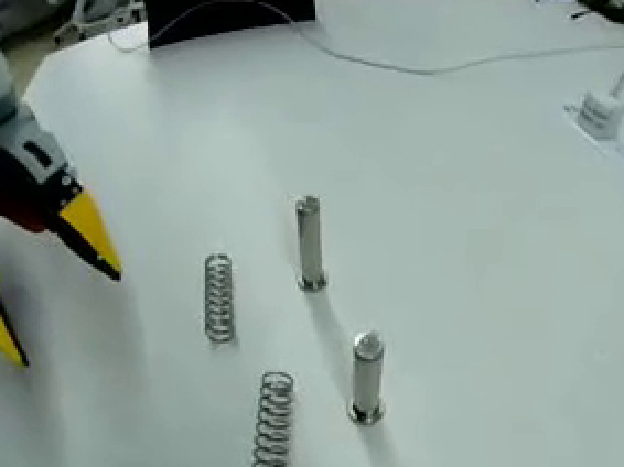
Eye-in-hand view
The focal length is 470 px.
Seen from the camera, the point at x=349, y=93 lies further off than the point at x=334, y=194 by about 11 cm.
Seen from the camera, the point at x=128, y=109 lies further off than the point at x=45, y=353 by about 20 cm.
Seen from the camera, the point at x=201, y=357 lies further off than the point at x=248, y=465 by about 4 cm.
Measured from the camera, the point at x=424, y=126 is 38 cm away.
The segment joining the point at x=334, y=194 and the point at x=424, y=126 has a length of 12 cm.
